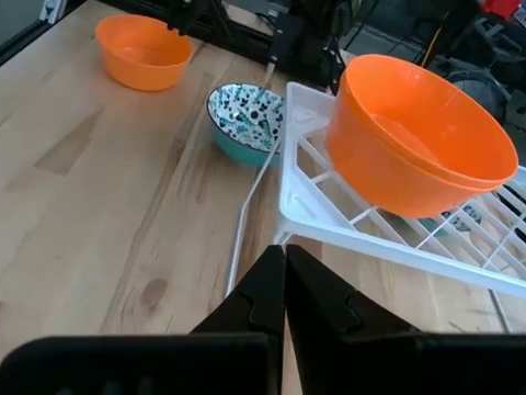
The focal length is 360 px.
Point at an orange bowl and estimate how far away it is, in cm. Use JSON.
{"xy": [427, 168], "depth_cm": 18.6}
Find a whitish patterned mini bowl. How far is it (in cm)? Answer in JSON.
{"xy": [244, 108], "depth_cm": 45.4}
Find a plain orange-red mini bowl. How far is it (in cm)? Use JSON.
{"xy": [145, 48], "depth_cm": 50.5}
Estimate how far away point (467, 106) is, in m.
0.245
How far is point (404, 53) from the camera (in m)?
2.926
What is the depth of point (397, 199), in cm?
21.0
